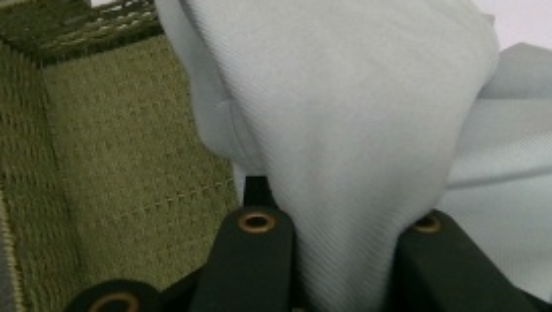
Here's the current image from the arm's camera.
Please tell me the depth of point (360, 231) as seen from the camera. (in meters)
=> ~0.078 meters
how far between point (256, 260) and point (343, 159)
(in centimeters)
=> ~2.6 centimeters
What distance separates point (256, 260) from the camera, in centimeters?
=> ~6.7 centimeters
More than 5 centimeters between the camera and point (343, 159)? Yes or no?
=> yes
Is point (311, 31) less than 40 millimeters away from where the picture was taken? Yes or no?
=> no
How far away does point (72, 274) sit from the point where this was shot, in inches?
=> ~16.0 inches
